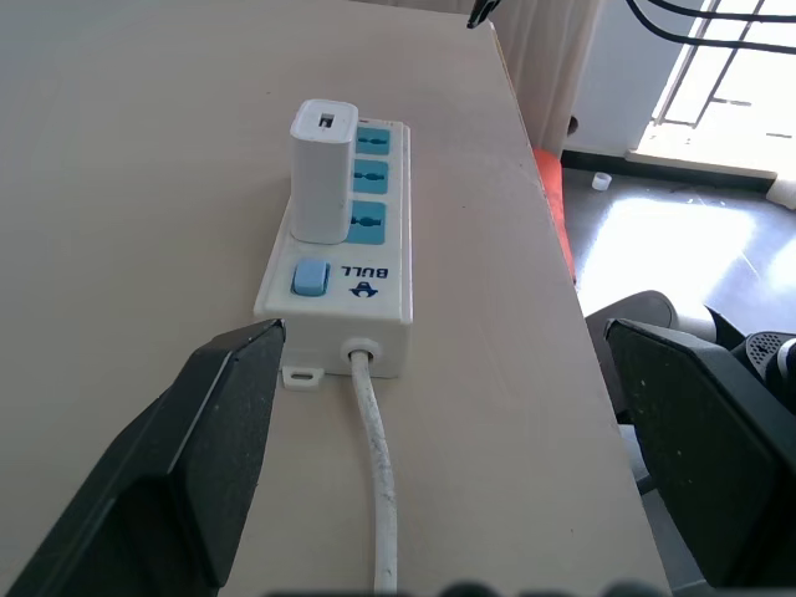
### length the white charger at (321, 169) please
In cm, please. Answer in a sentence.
It's about 5.8 cm long.

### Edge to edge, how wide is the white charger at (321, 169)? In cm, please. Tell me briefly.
Looks like 2.3 cm.

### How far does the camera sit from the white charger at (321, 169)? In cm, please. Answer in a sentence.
The camera is 18.1 cm from the white charger at (321, 169).

